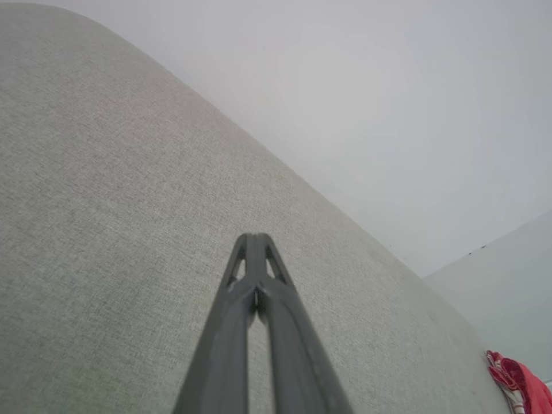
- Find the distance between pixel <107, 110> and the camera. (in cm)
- 24.7 cm
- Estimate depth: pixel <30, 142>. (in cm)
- 17.5 cm
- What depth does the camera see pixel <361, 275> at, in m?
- 0.367 m
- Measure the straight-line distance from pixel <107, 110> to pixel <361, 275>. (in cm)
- 34.0 cm
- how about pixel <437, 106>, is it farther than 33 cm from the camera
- yes
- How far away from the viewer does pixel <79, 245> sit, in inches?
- 6.2 in
